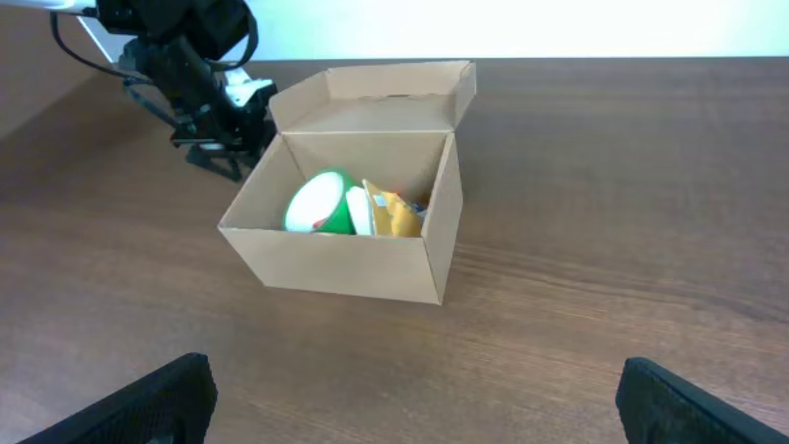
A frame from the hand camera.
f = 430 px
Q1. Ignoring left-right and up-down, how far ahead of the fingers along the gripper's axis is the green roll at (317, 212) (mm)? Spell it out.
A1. Three hundred one millimetres

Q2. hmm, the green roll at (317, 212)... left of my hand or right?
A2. Left

